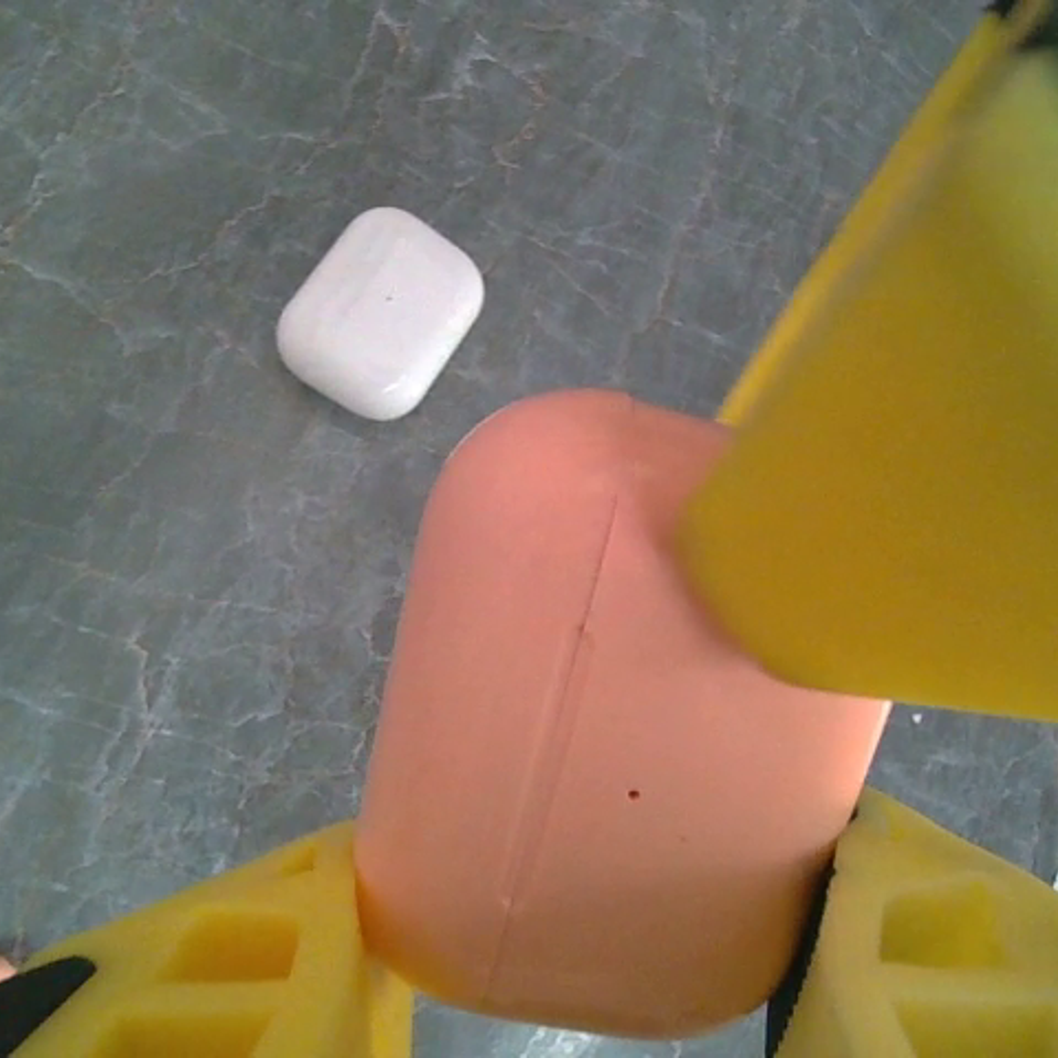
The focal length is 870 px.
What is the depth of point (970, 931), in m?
0.071
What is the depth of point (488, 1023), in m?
0.234
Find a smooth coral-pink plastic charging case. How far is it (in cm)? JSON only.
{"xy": [583, 728], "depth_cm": 7.0}
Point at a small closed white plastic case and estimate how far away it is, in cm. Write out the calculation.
Position in the image: (380, 311)
Edges: (324, 396), (435, 232)
Size in pixels = sqrt((435 - 324)**2 + (396 - 232)**2) = 198 px
Actual size ~ 5.8 cm
Distance from the camera = focal length * actual size / size in pixels = 870 * 5.8 / 198 = 25.5 cm
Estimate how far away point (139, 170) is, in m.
0.247
